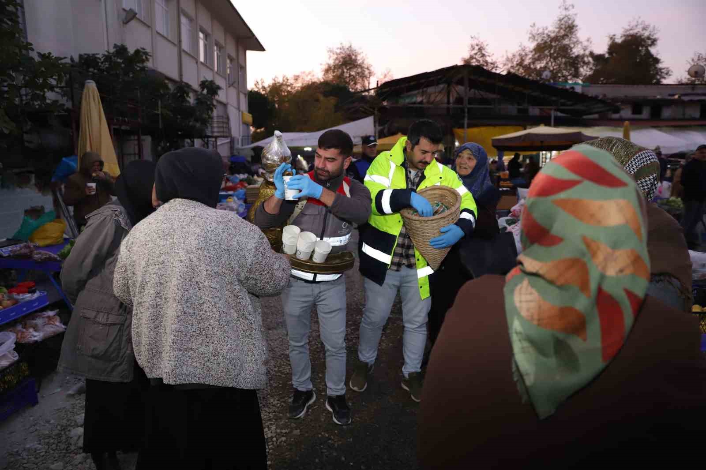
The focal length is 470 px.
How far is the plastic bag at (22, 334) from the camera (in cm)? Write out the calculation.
Edge pixels: (7, 329), (41, 340)
Physical size ≈ 29.0 cm
Size in pixels = √((41 - 7)² + (340 - 329)²) = 36 px
Distance = focal length × physical size / size in pixels = 470 × 29.0 / 36 = 378.6 cm
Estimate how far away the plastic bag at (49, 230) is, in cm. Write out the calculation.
Edge pixels: (30, 242), (66, 226)
Physical size ≈ 42.5 cm
Size in pixels = √((66 - 30)² + (242 - 226)²) = 39 px
Distance = focal length × physical size / size in pixels = 470 × 42.5 / 39 = 512.2 cm
